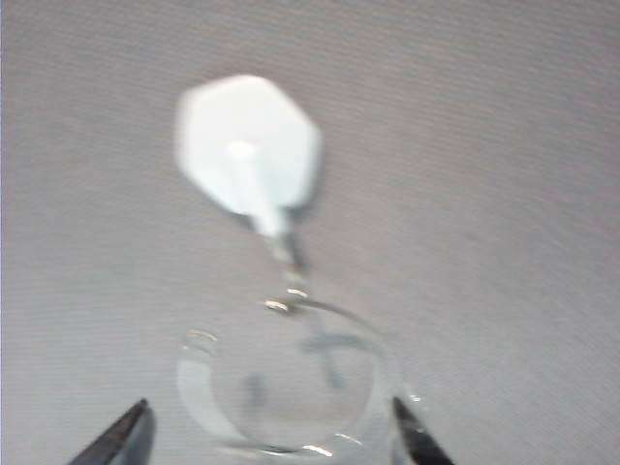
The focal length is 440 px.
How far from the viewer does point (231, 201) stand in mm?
106

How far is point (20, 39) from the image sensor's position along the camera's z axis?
100 mm

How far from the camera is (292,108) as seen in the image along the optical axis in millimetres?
98

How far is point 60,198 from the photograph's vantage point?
0.112 metres

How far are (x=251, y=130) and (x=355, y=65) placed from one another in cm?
2.7

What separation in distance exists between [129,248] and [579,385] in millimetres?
125

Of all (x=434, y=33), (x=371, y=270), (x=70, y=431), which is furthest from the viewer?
(x=70, y=431)

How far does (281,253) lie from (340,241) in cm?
1.5

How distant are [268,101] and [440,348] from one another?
0.256 feet

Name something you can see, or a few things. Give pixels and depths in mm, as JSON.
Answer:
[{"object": "hook", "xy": [250, 145], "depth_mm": 100}, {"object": "earring", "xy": [292, 379], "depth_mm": 129}]

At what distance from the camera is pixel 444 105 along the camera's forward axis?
9.6 cm

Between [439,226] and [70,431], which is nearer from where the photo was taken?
[439,226]

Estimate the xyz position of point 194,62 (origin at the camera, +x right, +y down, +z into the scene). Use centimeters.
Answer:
(-2.7, -3.7, 9.8)

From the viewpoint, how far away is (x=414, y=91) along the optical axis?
0.095 metres

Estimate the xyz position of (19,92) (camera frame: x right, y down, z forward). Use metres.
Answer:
(-0.070, -0.033, 0.104)

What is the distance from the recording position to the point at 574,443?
12.6 centimetres

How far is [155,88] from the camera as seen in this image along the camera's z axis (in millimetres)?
101

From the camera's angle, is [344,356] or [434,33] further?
[344,356]
